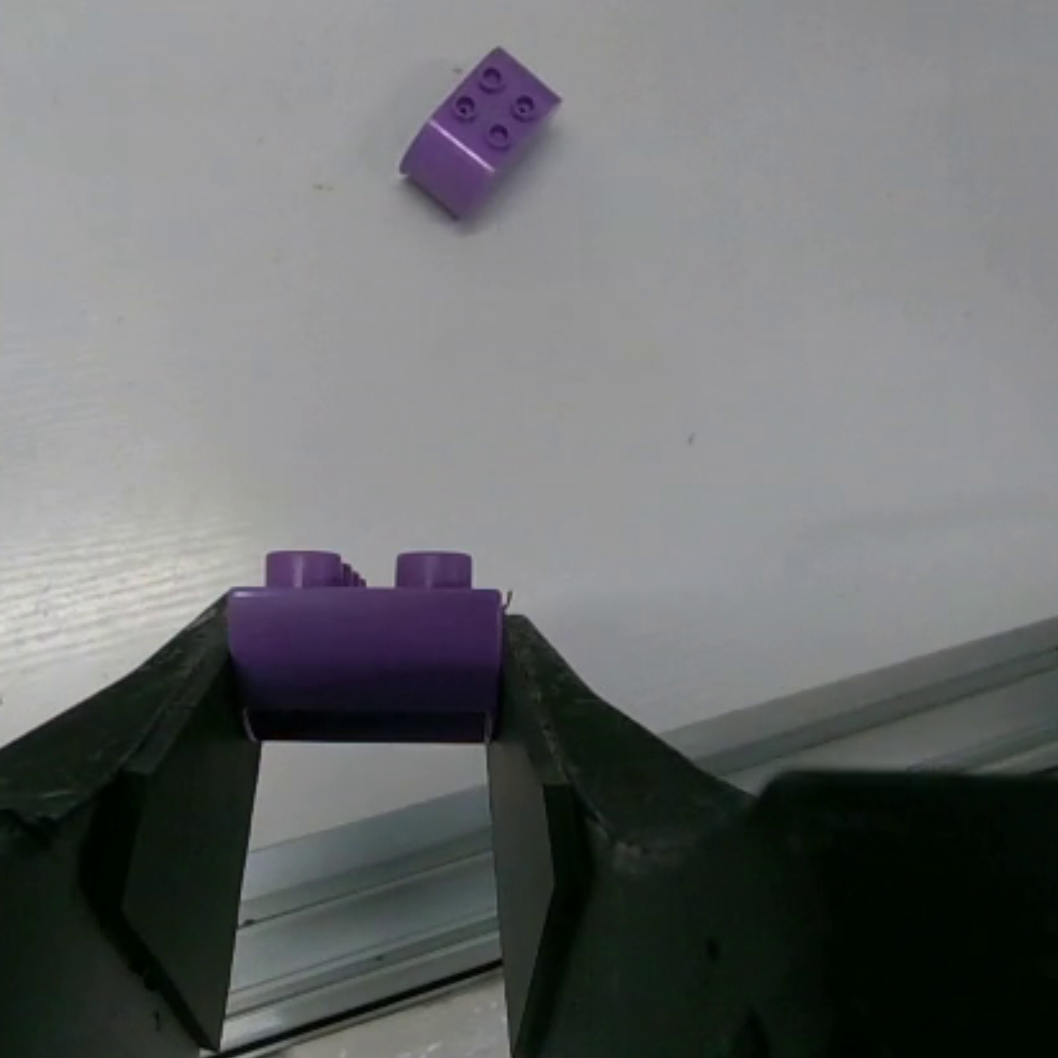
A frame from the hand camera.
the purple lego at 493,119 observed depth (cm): 36.6
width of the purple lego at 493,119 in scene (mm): 32
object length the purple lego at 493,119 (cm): 5.8
